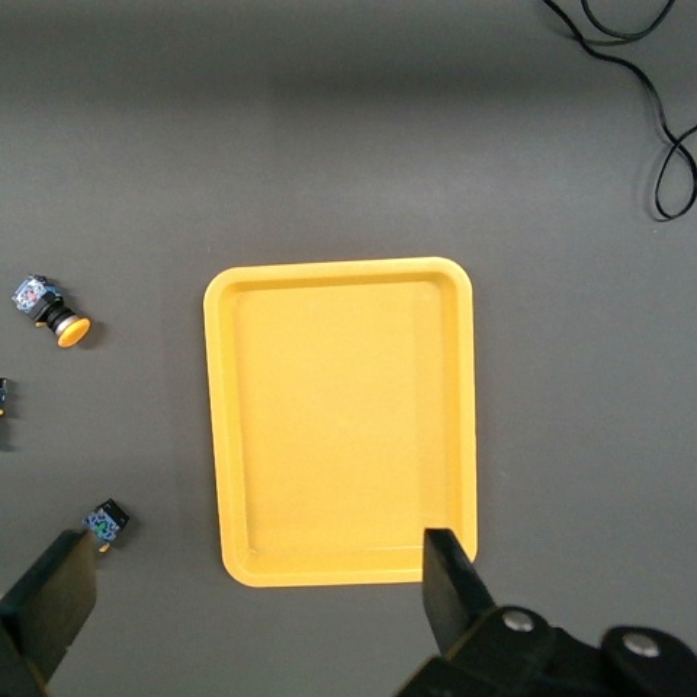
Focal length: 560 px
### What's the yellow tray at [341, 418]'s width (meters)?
0.266 m

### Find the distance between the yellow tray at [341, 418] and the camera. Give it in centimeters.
59.5 cm

